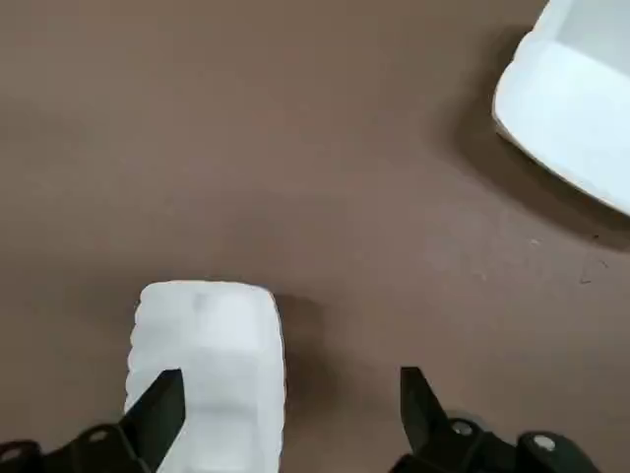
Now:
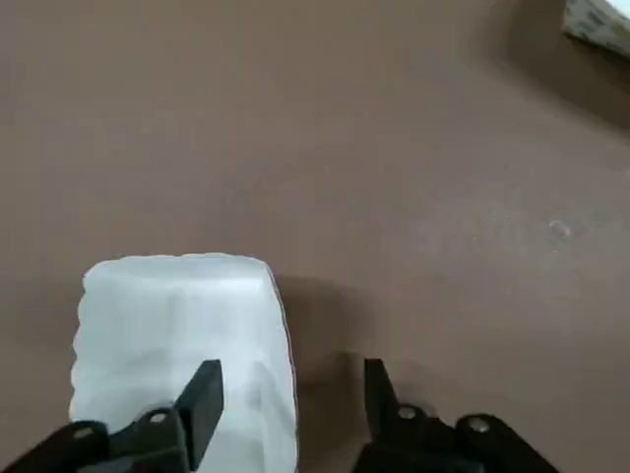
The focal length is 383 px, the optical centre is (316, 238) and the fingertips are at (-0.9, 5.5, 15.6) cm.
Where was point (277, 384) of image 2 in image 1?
[272, 375]
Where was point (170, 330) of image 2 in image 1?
[202, 330]
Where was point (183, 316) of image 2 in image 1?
[211, 322]
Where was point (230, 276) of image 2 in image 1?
[246, 298]
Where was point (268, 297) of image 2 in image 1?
[271, 312]
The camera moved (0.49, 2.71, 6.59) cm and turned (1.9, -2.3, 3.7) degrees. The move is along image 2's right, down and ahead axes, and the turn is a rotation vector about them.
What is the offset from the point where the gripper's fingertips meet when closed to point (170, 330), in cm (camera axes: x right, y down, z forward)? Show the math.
Same point in image 1: (202, 330)
Lens distortion: small
Without the rotation = (202, 330) rotated by (-1.9, 2.3, -3.7) degrees = (224, 349)
Shift in x = 224 − 170 = 54 px
Pixels from centre = 224 − 316 = -92 px
Depth = (focal length × move right − pixels from centre × move ahead) / shift = (383 × 0.49 − (-92) × 6.59) / 54 = (187.67 − (-606.28)) / 54 = 793.95 / 54 = 14.7 cm
Right of the camera = (x − centre x) × depth / focal length = (170 − 316) × 14.7 / 383 = -5.6 cm
Down from the camera = (y − centre y) × depth / focal length = (330 − 238) × 14.7 / 383 = 3.5 cm
From the fingertips = (right, down, depth) − fingertips = (-5.6, 3.5, 14.7) − (-0.9, 5.5, 15.6) = (-4.7, -2.0, -0.9) cm
Is that point where the fingertips would close? no
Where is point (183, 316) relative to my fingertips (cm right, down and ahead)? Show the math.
Same point in image 1: (211, 322)
Lens distortion: small
Without the rotation = (211, 322) rotated by (-1.9, 2.3, -3.7) degrees = (233, 341)
Shift in x = 233 − 183 = 50 px
Pixels from centre = 233 − 316 = -83 px
Depth = (focal length × move right − pixels from centre × move ahead) / shift = (383 × 0.49 − (-83) × 6.59) / 50 = (187.67 − (-546.97)) / 50 = 734.64 / 50 = 14.7 cm
Right of the camera = (x − centre x) × depth / focal length = (183 − 316) × 14.7 / 383 = -5.1 cm
Down from the camera = (y − centre y) × depth / focal length = (316 − 238) × 14.7 / 383 = 3.0 cm
From the fingertips = (right, down, depth) − fingertips = (-5.1, 3.0, 14.7) − (-0.9, 5.5, 15.6) = (-4.2, -2.5, -0.9) cm
Is that point where the fingertips would close? no
